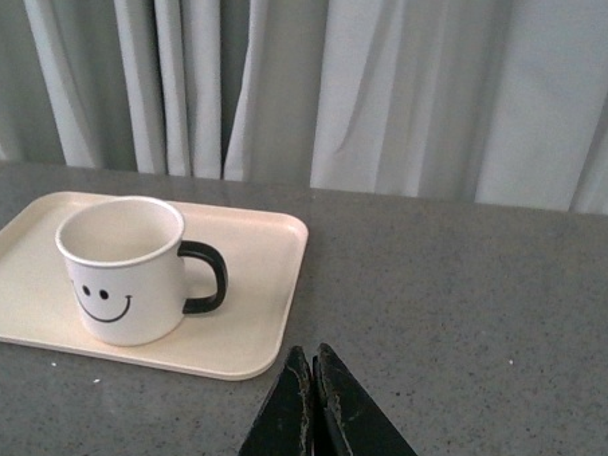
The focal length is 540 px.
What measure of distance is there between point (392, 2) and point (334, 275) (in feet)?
0.83

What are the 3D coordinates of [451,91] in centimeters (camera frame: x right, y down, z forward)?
(15.1, -14.0, 56.4)

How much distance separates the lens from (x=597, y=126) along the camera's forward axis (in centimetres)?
55.0

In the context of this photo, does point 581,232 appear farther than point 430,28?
Yes

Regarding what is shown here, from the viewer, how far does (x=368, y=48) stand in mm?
518

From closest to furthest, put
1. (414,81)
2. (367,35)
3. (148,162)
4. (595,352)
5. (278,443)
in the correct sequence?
1. (278,443)
2. (595,352)
3. (367,35)
4. (414,81)
5. (148,162)

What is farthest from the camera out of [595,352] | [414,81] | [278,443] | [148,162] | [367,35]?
[148,162]

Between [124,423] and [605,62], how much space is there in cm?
50.7

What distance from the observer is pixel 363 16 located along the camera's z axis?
503mm

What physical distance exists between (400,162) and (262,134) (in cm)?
16.1

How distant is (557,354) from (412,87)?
0.940 ft

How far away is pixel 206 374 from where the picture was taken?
379 mm

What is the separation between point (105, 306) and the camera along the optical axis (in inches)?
14.78

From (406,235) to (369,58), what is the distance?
18.2 centimetres

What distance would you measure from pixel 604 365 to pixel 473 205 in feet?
0.82

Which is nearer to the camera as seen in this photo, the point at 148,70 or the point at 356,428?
the point at 356,428

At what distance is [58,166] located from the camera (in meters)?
0.69

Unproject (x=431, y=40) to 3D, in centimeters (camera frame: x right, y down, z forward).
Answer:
(12.1, -17.9, 52.4)

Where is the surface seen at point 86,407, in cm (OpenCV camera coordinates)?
(-15.3, 12.6, 36.1)

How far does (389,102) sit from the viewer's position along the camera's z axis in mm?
554

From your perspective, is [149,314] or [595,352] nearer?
[149,314]

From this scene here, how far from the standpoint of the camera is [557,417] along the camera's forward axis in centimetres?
37.3

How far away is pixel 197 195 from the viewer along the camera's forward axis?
0.63 metres
